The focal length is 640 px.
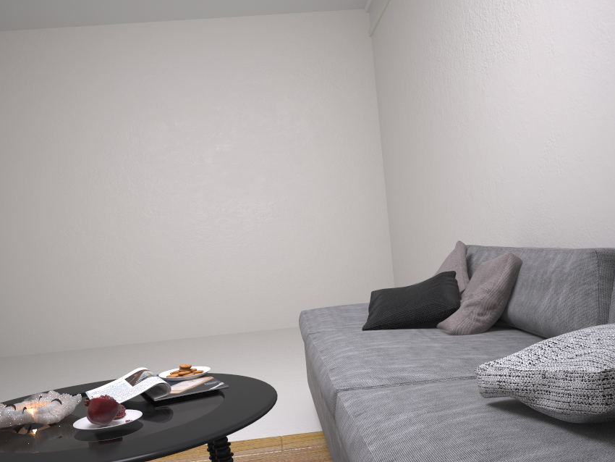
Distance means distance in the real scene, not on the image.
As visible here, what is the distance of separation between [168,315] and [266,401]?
16.3 feet

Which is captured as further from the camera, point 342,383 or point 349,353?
point 349,353

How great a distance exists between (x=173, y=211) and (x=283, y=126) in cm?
142

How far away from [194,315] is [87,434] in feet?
16.3

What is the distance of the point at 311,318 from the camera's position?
3151 millimetres

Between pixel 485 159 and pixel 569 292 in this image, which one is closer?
pixel 569 292

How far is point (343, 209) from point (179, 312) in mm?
1965

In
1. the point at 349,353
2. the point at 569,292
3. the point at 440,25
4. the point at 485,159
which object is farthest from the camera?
the point at 440,25

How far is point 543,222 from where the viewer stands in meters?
2.99

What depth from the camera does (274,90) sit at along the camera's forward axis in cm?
658

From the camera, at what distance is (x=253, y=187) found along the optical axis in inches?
258

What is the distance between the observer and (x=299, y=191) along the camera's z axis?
6577 millimetres

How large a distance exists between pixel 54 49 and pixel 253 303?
323cm

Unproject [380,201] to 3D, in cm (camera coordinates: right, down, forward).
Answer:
(76, -30, 663)

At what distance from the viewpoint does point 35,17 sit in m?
6.11

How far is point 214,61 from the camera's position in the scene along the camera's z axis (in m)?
6.55

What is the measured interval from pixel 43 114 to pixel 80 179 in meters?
0.74

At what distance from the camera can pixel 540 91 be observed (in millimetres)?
2902

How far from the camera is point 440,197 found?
466cm

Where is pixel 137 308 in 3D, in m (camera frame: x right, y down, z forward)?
(-1.70, 0.77, 6.44)

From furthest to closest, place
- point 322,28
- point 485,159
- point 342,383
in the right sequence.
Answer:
point 322,28 → point 485,159 → point 342,383

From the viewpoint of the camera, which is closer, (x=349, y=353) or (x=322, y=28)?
(x=349, y=353)

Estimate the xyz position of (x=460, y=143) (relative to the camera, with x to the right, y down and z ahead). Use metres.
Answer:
(0.98, -0.56, 4.10)
